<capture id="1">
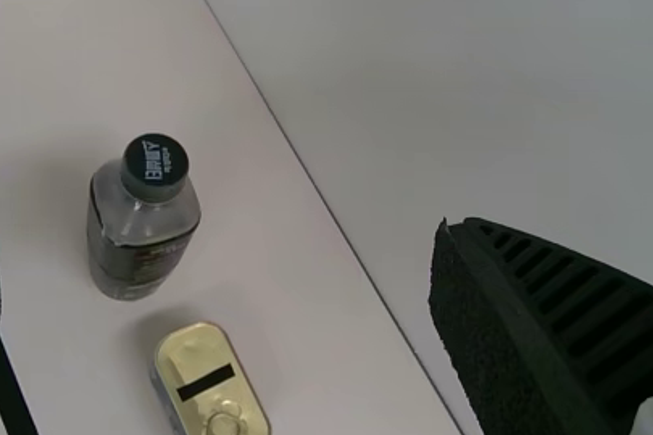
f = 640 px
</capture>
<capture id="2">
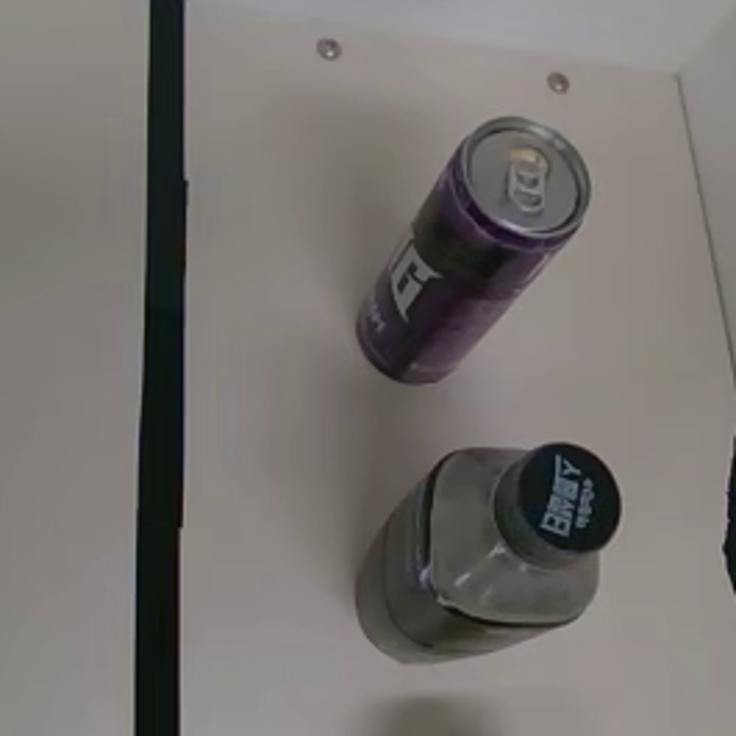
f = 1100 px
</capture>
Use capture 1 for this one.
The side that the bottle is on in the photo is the left.
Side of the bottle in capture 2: right.
